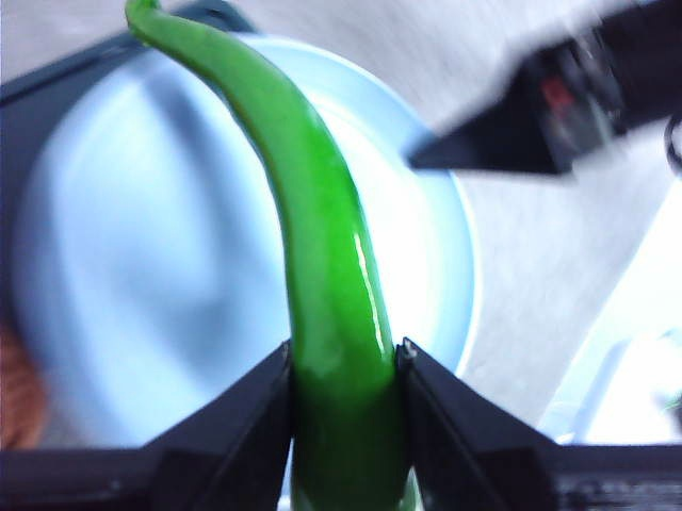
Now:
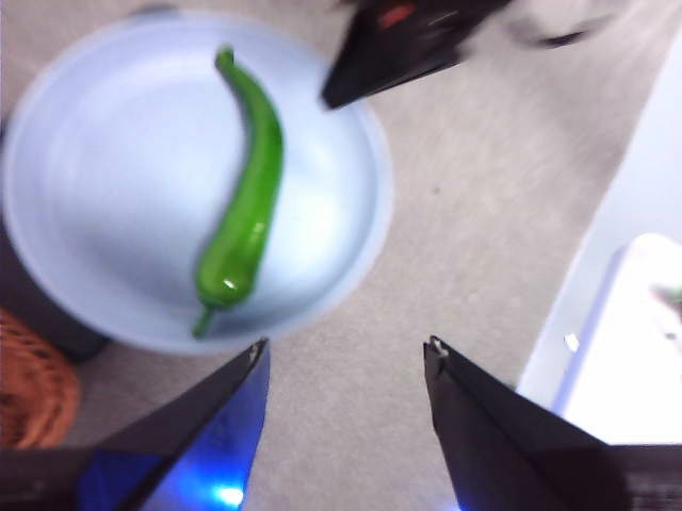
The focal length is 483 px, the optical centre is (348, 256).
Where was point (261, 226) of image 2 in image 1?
moved
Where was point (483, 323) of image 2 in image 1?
hidden
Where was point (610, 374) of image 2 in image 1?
hidden
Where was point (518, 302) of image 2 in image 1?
[522, 384]
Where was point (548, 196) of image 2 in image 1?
[562, 280]
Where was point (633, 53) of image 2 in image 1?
[652, 158]
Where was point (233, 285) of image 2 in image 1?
moved
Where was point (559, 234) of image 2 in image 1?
[568, 321]
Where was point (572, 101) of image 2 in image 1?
[594, 192]
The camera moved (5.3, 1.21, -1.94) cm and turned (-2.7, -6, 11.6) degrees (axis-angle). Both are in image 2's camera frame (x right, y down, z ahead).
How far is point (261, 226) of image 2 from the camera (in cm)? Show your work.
Match in image 1: it moved, so can't triangulate
Depth by eye ≈ 26.3 cm
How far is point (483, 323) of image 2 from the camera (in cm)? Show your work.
Match in image 1: hidden, so can't triangulate
Depth by eye ≈ 36.2 cm
